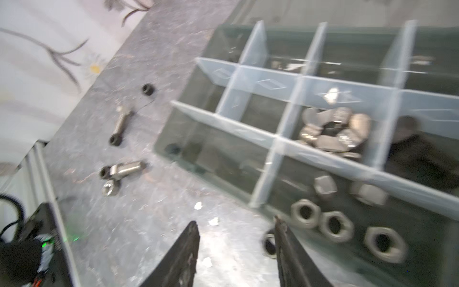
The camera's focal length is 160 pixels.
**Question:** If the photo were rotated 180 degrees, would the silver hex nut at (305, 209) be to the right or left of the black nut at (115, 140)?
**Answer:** Left.

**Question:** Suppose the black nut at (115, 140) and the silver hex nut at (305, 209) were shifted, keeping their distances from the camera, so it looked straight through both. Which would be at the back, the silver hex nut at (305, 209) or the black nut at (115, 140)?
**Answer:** The black nut.

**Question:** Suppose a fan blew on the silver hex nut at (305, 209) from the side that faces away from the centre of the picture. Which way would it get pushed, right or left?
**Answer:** Left.

